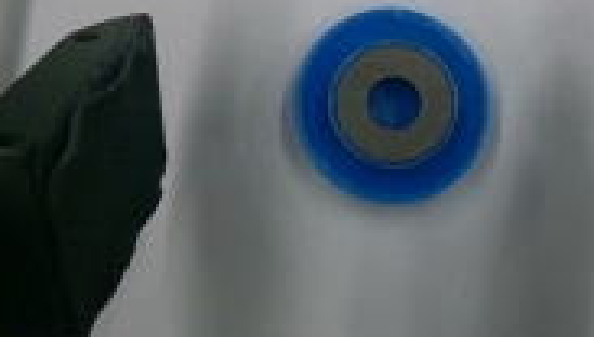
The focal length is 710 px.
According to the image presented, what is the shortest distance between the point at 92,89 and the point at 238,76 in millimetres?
38

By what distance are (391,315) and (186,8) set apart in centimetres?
5.8

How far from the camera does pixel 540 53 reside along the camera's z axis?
0.356 ft

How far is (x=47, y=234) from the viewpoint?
0.067 metres

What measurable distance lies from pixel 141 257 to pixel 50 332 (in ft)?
0.135

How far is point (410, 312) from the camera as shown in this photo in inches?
4.32

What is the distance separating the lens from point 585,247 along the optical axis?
10.8 cm

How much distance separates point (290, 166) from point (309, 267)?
0.051 feet

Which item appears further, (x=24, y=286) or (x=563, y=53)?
(x=563, y=53)

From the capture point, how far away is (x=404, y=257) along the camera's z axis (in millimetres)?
110

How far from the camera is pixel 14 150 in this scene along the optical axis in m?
0.064

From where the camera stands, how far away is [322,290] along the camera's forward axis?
0.110m

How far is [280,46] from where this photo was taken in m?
0.110

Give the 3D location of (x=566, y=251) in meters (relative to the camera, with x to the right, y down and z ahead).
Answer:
(0.042, 0.013, 0.109)

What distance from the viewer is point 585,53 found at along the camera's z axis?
0.108 meters

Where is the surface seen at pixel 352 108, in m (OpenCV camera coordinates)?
(0.008, -0.009, 0.103)

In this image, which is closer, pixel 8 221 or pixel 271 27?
pixel 8 221

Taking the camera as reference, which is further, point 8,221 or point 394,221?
point 394,221

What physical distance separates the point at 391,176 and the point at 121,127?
41mm

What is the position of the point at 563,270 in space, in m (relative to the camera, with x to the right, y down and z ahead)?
(0.041, 0.016, 0.109)
